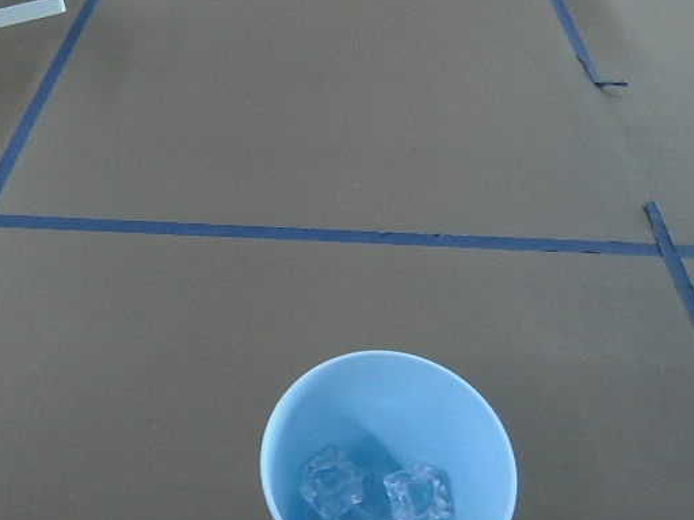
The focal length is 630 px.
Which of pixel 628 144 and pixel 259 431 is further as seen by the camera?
pixel 628 144

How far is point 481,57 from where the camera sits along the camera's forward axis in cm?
50.6

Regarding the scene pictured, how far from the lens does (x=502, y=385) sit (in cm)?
30.8

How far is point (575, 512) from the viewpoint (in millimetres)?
269

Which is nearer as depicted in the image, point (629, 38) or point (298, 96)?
point (298, 96)

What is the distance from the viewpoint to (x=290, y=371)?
1.002 feet

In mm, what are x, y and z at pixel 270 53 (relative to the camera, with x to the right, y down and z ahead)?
(-59, -160, 491)

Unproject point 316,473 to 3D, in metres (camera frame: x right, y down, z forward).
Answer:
(-0.012, 0.082, 0.239)

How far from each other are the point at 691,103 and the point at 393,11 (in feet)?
0.801

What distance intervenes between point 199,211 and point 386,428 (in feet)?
0.634

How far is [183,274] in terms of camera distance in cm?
34.1

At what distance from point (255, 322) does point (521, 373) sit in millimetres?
136

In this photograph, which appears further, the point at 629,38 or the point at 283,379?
the point at 629,38

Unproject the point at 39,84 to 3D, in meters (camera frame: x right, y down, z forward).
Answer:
(-0.220, -0.126, 0.446)

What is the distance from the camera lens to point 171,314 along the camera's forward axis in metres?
0.323

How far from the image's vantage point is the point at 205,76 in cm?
46.5

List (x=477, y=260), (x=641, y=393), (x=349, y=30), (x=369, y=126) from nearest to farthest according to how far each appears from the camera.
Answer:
(x=641, y=393), (x=477, y=260), (x=369, y=126), (x=349, y=30)

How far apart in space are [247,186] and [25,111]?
17.1 centimetres

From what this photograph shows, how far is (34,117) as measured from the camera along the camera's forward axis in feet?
1.383

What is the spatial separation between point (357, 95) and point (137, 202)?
0.180 m

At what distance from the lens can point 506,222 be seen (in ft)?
1.261

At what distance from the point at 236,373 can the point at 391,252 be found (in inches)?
4.53

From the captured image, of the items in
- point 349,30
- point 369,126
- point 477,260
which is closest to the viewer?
point 477,260
